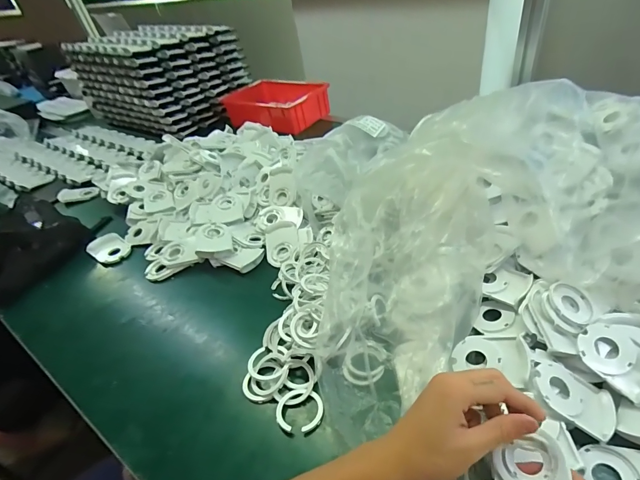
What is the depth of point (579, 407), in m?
0.34
